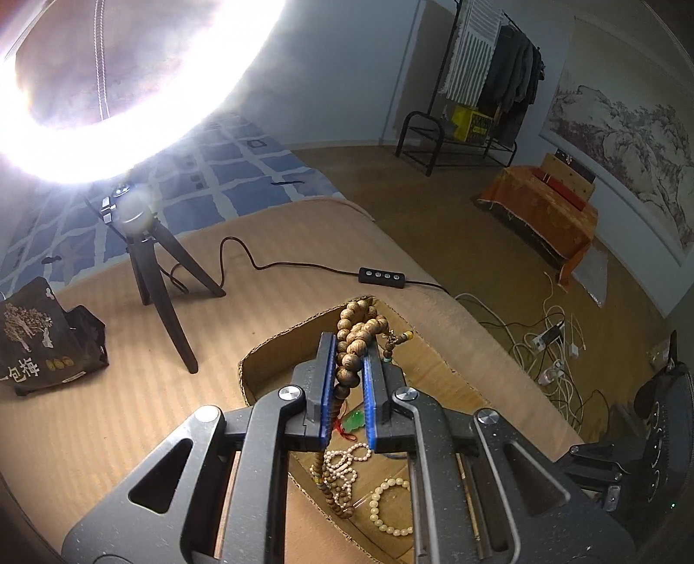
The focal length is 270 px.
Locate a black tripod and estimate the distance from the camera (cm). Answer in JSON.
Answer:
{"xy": [160, 286], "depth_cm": 20.8}

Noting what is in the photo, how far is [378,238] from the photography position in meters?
0.479

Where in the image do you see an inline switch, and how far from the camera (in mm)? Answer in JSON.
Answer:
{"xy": [376, 275], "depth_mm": 387}

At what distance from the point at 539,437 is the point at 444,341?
0.210 metres

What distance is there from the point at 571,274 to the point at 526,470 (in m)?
1.709

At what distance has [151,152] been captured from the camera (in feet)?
0.454

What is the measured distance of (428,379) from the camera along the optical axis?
0.265 metres

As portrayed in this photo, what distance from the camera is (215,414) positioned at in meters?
0.065

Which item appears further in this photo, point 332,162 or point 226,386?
point 332,162

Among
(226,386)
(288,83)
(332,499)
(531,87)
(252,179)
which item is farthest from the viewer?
(531,87)

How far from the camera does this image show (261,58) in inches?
39.92

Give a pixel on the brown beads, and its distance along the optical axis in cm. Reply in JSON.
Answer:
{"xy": [352, 348], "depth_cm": 10.7}

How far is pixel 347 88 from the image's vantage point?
142.2 centimetres

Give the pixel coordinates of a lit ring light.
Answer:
[129,87]

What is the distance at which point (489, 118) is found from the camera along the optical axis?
1650 millimetres

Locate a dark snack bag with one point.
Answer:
[44,342]

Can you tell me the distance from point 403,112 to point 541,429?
213.5 centimetres

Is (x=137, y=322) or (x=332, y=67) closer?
(x=137, y=322)

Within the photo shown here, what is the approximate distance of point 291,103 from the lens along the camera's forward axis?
1.317 meters

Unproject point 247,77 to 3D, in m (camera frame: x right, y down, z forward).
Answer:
(-0.529, -1.042, 1.057)

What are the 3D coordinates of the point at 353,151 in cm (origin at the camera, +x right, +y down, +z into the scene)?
(4.0, -83.9, 169.3)

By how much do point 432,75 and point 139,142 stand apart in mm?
2260
